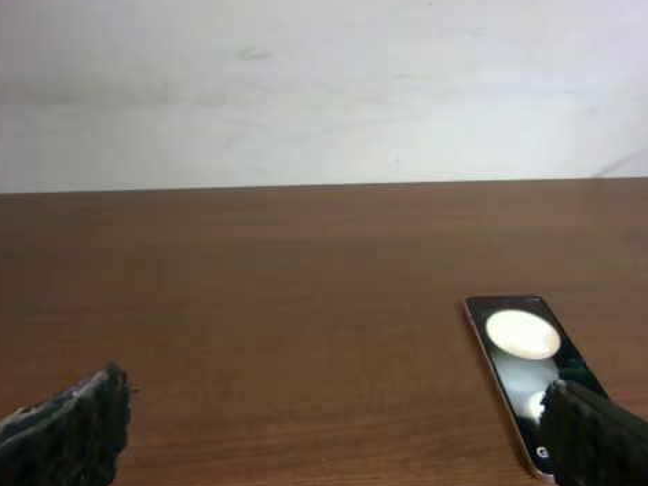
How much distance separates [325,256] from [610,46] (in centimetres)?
45.2

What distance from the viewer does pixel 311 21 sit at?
51.3cm

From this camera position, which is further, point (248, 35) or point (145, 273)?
point (248, 35)

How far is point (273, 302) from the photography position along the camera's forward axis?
0.394 metres

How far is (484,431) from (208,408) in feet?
0.588

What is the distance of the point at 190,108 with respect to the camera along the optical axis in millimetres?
554

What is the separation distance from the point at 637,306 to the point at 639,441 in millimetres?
386

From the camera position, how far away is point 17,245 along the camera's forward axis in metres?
0.481

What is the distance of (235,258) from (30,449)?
15.44 inches

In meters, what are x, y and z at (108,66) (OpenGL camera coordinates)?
(-0.250, 0.204, -0.527)

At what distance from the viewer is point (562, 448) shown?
0.093 meters

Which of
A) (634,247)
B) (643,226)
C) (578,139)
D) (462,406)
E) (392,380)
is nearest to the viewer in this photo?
(462,406)

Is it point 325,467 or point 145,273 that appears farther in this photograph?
point 145,273

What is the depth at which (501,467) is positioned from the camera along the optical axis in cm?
25.5

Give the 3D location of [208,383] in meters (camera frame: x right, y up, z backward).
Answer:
(-0.081, -0.098, -0.316)

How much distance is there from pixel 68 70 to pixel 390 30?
1.237 ft

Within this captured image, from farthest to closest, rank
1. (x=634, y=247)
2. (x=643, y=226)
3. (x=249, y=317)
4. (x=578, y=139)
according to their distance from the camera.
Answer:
(x=578, y=139) > (x=643, y=226) > (x=634, y=247) > (x=249, y=317)

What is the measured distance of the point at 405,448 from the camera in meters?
0.268

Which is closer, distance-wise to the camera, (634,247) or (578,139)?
(634,247)

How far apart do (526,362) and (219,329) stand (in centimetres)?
23.8

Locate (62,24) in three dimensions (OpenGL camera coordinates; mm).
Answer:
(-288, 242, -503)

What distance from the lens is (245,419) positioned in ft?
0.949

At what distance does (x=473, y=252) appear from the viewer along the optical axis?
0.459m
